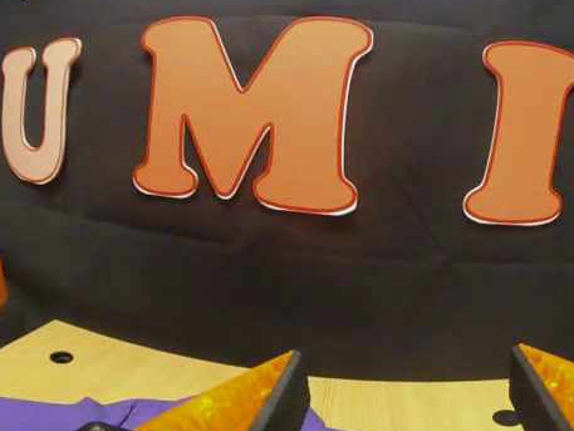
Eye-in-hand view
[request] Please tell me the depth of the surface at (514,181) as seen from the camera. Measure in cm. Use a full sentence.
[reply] The camera is separated from the surface at (514,181) by 49.5 centimeters.
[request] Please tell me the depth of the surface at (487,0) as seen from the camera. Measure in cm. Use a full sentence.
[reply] The camera is separated from the surface at (487,0) by 42.2 centimeters.
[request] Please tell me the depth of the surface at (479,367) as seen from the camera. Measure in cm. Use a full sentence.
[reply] The camera is separated from the surface at (479,367) by 62.1 centimeters.
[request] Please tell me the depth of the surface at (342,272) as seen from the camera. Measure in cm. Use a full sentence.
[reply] The camera is separated from the surface at (342,272) by 60.0 centimeters.
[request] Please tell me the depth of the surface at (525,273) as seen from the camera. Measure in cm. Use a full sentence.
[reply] The camera is separated from the surface at (525,273) by 53.8 centimeters.
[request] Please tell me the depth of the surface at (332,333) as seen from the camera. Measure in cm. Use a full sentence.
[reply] The camera is separated from the surface at (332,333) by 65.1 centimeters.
